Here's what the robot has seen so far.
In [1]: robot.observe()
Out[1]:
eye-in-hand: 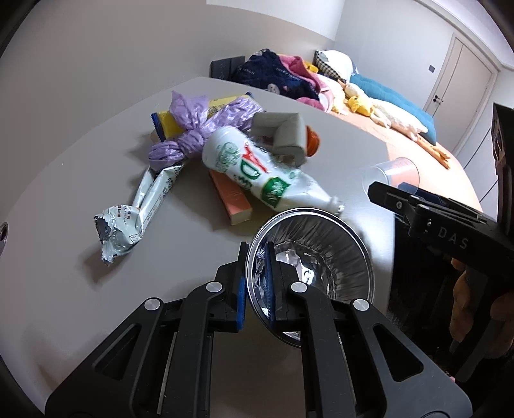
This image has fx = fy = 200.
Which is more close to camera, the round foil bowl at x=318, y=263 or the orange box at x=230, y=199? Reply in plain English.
Of the round foil bowl at x=318, y=263 and the orange box at x=230, y=199, the shallower in depth is the round foil bowl.

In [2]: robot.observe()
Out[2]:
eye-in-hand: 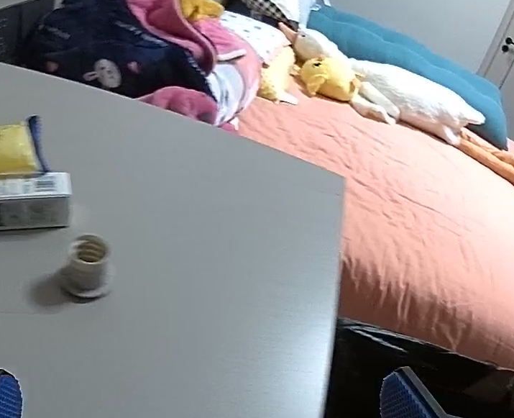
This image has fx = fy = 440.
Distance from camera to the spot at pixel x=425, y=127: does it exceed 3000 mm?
nope

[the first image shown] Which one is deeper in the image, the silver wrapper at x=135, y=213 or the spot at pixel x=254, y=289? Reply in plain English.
Of the spot at pixel x=254, y=289 and the silver wrapper at x=135, y=213, the camera is farther from the silver wrapper at x=135, y=213.

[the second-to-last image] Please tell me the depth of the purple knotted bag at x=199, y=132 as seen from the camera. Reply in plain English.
The z-distance from the camera to the purple knotted bag at x=199, y=132 is 191 mm.

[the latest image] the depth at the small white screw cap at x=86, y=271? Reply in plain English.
Along the camera's viewing axis, the small white screw cap at x=86, y=271 is 225 mm out.

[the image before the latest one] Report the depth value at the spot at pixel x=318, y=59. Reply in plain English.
Measured from the camera, the spot at pixel x=318, y=59 is 1324 mm away.

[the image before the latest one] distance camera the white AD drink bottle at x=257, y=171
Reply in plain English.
Looking through the camera, the white AD drink bottle at x=257, y=171 is about 164 mm away.

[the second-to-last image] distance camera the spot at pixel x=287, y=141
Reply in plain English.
The scene depth at the spot at pixel x=287, y=141 is 182 mm.

